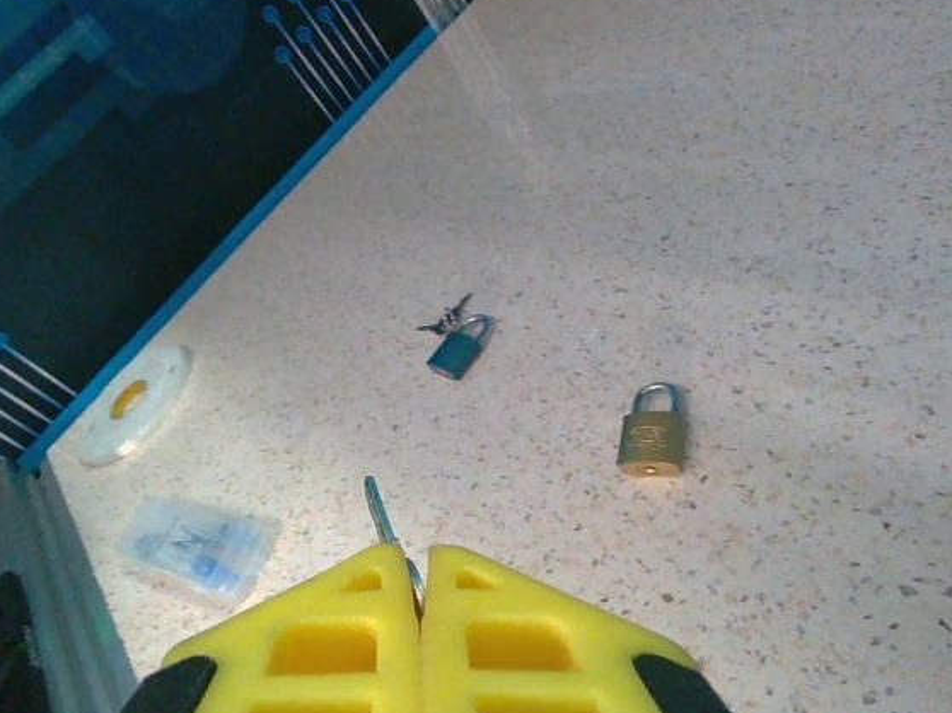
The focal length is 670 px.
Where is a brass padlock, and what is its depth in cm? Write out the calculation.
Position in the image: (654, 435)
Edges: (623, 428), (686, 428)
Span in the image = 686 − 623 = 63 px
True span ≈ 2.5 cm
Depth = focal length × true span / span in the image = 670 × 2.5 / 63 = 26.6 cm
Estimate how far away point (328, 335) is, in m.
0.482
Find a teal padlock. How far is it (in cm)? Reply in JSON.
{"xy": [468, 342], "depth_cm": 37.4}
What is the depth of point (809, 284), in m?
0.287
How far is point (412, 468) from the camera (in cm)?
34.8
